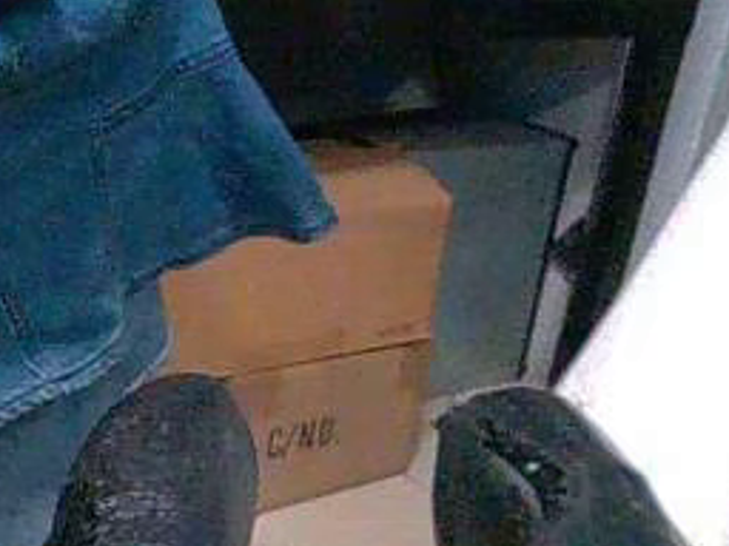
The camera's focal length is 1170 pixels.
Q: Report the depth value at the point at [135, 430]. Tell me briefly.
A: It's roughly 7.9 cm from the lens.
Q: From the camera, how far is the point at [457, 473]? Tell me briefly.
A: About 8.9 cm.
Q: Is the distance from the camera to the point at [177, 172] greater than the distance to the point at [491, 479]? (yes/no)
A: Yes
